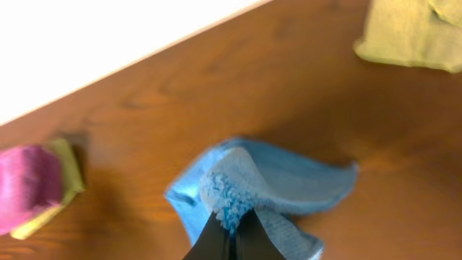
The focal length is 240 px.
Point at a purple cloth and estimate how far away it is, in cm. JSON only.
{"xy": [31, 184], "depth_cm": 37.8}
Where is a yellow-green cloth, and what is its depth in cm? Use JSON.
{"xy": [58, 145], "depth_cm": 46.7}
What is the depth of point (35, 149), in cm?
39.8
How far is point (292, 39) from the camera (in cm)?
38.8
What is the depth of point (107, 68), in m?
0.548
